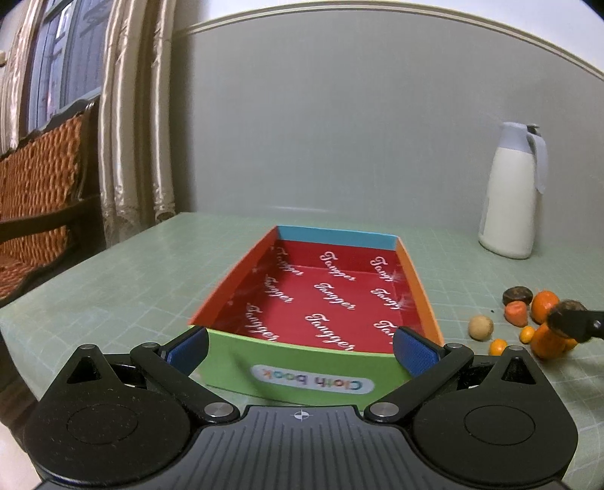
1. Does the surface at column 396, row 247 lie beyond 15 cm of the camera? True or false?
true
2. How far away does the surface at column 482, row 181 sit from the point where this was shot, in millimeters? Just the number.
535
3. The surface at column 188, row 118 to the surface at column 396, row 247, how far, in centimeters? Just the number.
64.5
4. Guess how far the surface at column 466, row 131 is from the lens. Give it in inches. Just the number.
19.9
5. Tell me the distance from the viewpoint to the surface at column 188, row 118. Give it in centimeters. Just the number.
65.6
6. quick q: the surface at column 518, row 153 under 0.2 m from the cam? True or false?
false
